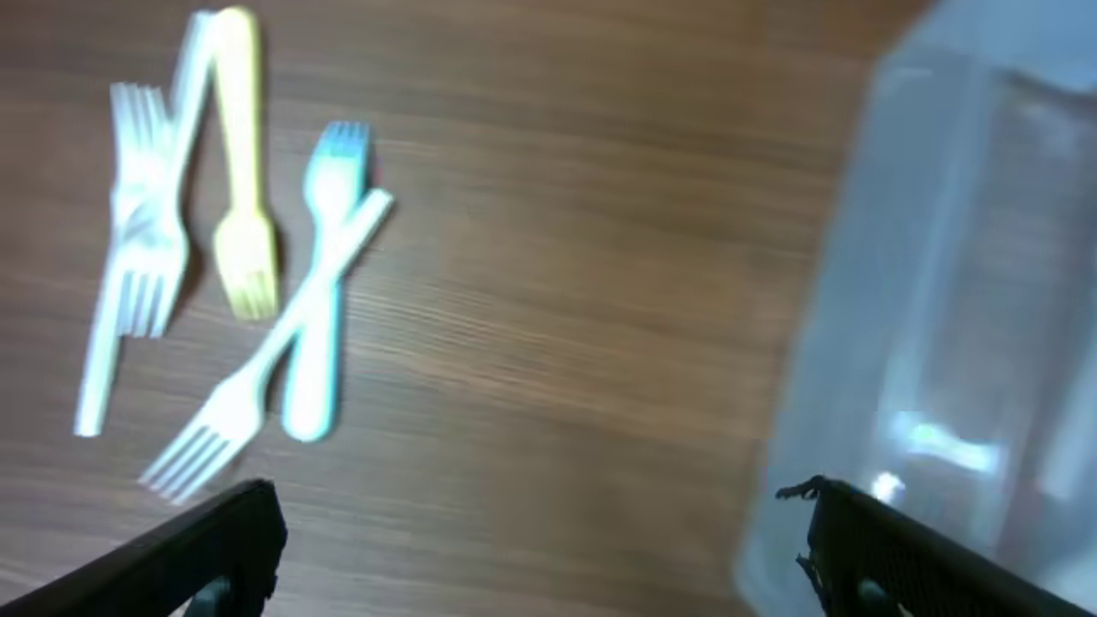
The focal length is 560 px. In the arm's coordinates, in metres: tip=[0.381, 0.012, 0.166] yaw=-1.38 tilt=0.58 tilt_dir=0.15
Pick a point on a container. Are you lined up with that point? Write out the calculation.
Container: pixel (960, 293)
Where the gripper would land: (536, 426)
Offset right in the image ≈ 0.215 m
Offset up in the image ≈ 0.068 m
Image right, in the arm's axes = (cos(yaw), sin(yaw)) = (cos(-1.38), sin(-1.38)) = (0.190, -0.982)
Image up, in the arm's axes = (-sin(yaw), cos(yaw)) = (0.982, 0.190)
Move = offset right × image right + offset up × image up = 0.215 × (0.190, -0.982) + 0.068 × (0.982, 0.190) = (0.108, -0.198) m
Goal = tip + move = (0.381, 0.012) + (0.108, -0.198) = (0.489, -0.186) m
Length of the move = √(0.108² + (-0.198)²) = 0.226 m
Lined up (within 0.02 m)? 0.226 ≥ 0.02, so no
